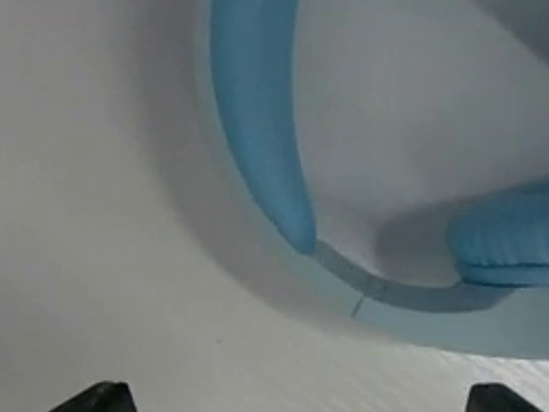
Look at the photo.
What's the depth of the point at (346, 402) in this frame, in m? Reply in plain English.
The camera is separated from the point at (346, 402) by 0.282 meters.

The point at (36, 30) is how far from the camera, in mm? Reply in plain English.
The point at (36, 30) sits 282 millimeters from the camera.

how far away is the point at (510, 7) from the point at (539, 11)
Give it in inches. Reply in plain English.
Going straight from the point at (539, 11) to the point at (510, 7) covers 0.4 inches.

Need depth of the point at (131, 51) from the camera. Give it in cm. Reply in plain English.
The point at (131, 51) lies at roughly 28.5 centimeters from the camera.

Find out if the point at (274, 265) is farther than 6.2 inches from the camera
yes

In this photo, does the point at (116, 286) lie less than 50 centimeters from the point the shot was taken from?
yes

